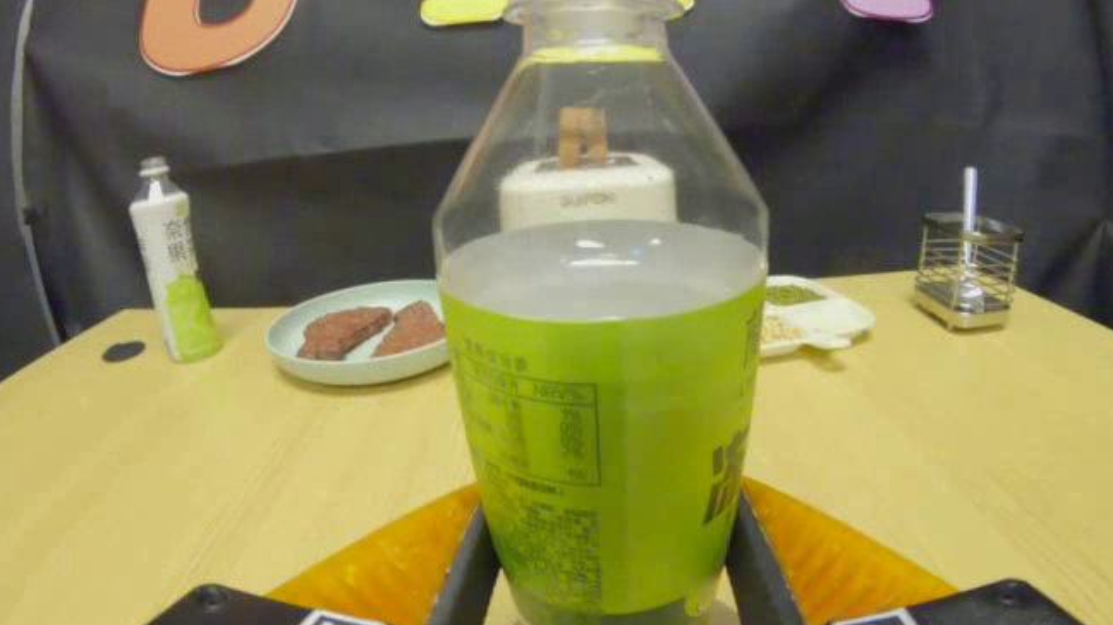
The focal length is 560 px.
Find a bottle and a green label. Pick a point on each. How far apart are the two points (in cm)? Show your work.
Bottle: at (605, 218), depth ≈ 8.8 cm
Green label: at (605, 402), depth ≈ 8.5 cm
Offset in the image plane ≈ 3.3 cm
Depth offset = 8.8 - 8.5 = 0.3 cm
Total distance = √(offset in the image plane² + depth offset²) = √(3.3² + 0.3²) = 3.3 cm
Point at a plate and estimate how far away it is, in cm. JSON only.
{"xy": [361, 368], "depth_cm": 35.8}
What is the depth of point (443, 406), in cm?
35.0
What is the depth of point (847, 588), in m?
0.083
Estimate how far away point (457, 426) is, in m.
0.323
